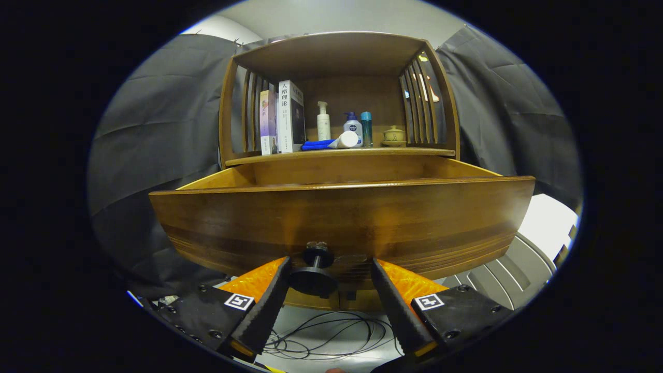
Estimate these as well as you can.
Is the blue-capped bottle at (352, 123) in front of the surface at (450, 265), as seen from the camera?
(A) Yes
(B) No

(B)

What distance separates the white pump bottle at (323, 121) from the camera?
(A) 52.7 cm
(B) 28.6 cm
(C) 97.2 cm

(A)

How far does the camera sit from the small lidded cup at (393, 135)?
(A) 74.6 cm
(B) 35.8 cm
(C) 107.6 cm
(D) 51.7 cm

(D)

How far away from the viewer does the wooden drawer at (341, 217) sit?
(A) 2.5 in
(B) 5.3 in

(B)

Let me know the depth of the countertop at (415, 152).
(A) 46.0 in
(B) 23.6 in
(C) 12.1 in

(C)

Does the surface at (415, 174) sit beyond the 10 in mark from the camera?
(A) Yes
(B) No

(A)

